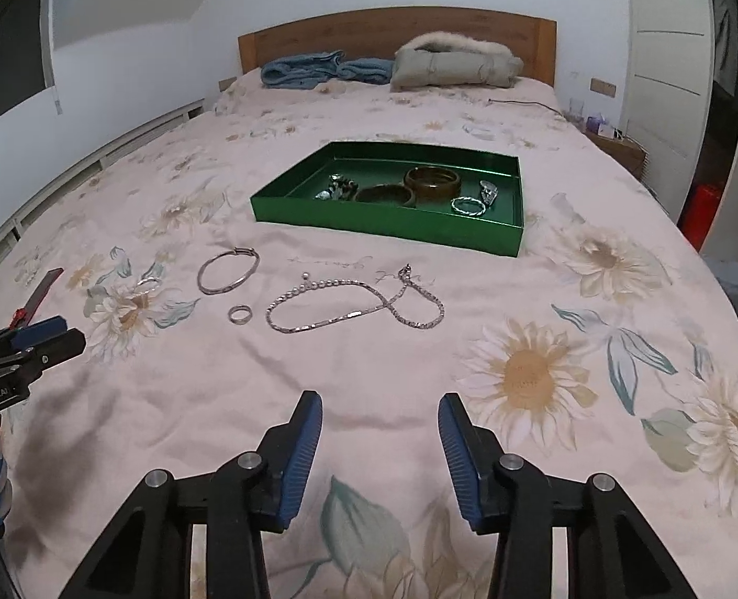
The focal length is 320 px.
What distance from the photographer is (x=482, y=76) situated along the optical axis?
1.013m

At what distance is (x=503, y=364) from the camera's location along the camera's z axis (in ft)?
0.631

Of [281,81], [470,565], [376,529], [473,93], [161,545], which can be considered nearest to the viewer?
[161,545]

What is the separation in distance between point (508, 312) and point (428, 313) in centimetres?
6.1

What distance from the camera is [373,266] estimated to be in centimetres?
27.8

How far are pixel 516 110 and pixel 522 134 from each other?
1.329ft

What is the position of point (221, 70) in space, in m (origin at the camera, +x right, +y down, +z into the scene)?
(-1.050, -1.625, 1.672)

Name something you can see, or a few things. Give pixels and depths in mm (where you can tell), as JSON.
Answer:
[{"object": "silver bangle", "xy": [227, 271]}, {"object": "small ring", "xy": [241, 313]}, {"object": "green tray", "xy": [389, 226], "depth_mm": 308}, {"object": "beige jacket", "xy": [457, 64], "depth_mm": 1012}, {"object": "thin bangle", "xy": [148, 286]}, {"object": "silver chain necklace", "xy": [352, 307]}]

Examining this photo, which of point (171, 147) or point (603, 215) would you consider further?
point (171, 147)

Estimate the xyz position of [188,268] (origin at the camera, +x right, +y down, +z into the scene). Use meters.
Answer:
(-0.198, -0.036, 0.313)

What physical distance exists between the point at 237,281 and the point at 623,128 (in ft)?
6.800

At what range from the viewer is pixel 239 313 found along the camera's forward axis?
0.831 feet

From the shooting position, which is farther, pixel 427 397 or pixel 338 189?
pixel 338 189

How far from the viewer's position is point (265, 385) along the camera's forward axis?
0.203 meters

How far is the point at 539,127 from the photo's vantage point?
0.716 meters

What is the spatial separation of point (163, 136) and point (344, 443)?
1557 mm

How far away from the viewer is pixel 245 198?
1.382 feet

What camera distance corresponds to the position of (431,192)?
36.9 cm
